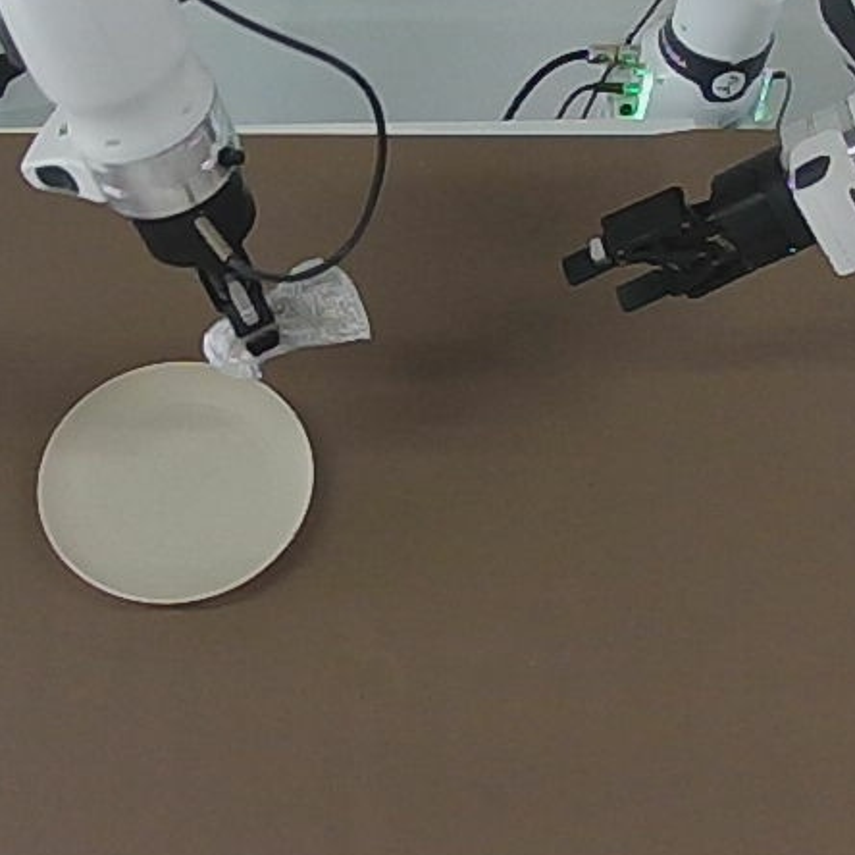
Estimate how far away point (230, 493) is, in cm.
98.6
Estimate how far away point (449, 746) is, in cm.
87.6
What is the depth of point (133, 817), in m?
0.841
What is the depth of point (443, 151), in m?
1.238
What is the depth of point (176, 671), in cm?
90.5
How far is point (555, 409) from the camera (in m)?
1.050
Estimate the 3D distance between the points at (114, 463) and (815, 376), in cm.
62.9
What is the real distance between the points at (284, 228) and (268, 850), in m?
0.586
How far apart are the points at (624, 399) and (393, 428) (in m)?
0.210
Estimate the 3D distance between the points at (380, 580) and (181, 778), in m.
0.214
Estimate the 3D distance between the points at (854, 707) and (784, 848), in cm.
12.4
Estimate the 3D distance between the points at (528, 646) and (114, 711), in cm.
32.0
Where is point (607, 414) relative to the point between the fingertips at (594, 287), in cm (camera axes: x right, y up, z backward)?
4.3, -10.3, -15.2
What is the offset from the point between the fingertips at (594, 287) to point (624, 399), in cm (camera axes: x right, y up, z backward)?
6.0, -9.0, -16.3
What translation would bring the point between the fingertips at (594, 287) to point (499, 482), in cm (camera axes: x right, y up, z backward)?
-5.8, -15.9, -11.3
